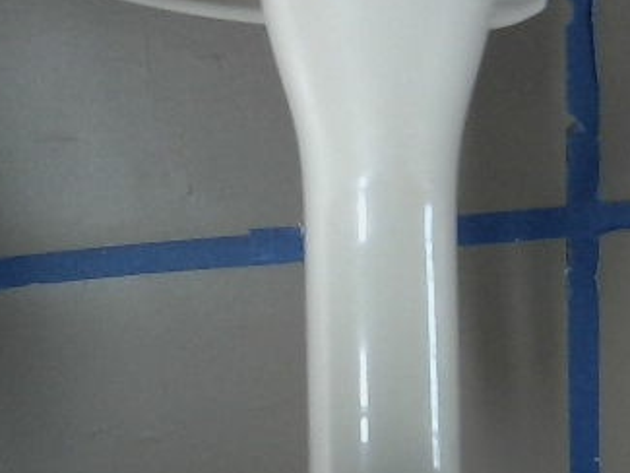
closer to camera: the spot at pixel (x=382, y=181) or the spot at pixel (x=605, y=221)? Reply in plain English.
Answer:
The spot at pixel (x=382, y=181), it seems.
Taking 50 centimeters as the threshold, is the spot at pixel (x=512, y=293) beyond it from the camera?
Answer:
nope
the depth at the spot at pixel (x=179, y=347), in cm? Reply in plain English.
Answer:
Approximately 28.2 centimeters.
Depth-wise, which is further back, the spot at pixel (x=456, y=132) or the spot at pixel (x=24, y=442)? Reply in plain English.
Answer:
the spot at pixel (x=24, y=442)
Along the viewing direction, how far away is the spot at pixel (x=495, y=241), in cm? Reply in plain English.
Answer:
It's about 27.7 centimeters away.
